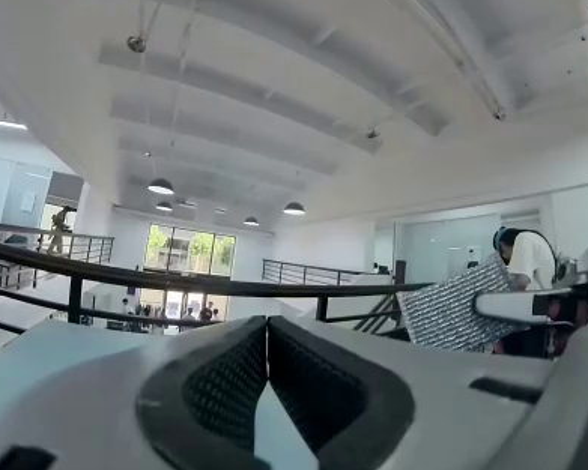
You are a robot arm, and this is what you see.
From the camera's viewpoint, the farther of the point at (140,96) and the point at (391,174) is the point at (391,174).
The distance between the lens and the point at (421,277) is 569 cm.
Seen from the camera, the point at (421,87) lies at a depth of 293 cm.
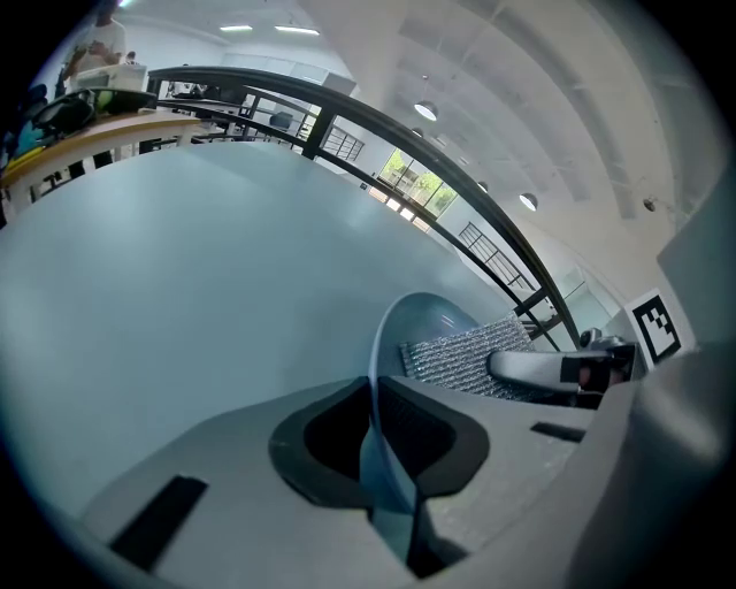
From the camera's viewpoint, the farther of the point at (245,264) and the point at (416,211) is the point at (416,211).
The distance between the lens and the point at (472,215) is 622 cm.
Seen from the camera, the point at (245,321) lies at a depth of 11 cm.
